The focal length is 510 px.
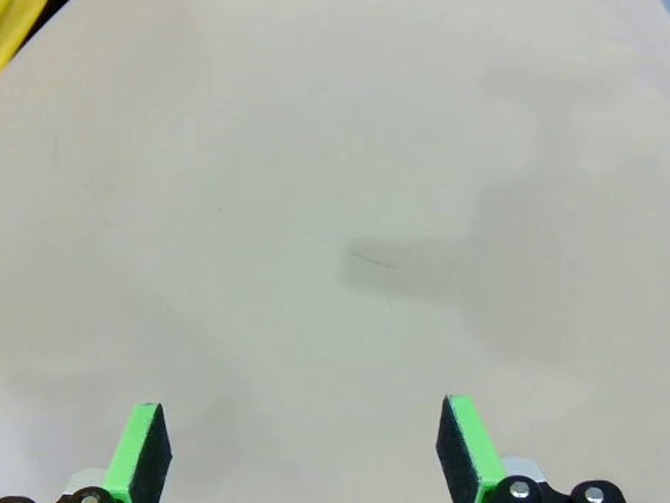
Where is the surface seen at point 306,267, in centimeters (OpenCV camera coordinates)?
(-1.8, 1.0, 32.5)

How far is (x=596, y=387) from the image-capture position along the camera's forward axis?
293mm

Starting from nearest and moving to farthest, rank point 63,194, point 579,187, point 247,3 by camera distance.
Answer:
point 579,187, point 247,3, point 63,194

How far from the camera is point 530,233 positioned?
11.55 inches

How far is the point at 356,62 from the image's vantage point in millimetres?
305

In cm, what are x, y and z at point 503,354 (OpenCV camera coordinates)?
(10.6, 6.4, 30.4)

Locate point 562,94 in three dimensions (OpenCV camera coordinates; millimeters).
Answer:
(140, -95, 280)

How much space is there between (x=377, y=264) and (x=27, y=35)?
1.803 ft

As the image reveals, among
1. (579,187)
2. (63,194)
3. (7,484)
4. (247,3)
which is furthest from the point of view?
(7,484)

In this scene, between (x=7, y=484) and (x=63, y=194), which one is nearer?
(x=63, y=194)

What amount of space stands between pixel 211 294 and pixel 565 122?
0.840 feet

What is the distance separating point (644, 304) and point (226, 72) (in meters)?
0.31

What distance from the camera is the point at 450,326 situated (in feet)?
1.01

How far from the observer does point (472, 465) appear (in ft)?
0.33

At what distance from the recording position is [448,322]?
1.015 feet

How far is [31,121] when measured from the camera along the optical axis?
1.183 feet

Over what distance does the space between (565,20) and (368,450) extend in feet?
1.01

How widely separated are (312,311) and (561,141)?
190 millimetres

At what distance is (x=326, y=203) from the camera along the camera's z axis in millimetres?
318

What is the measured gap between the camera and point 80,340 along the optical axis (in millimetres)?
370

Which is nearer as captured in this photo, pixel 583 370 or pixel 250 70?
pixel 583 370

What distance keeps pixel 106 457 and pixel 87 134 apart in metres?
0.27

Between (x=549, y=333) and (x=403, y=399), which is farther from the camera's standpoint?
(x=403, y=399)
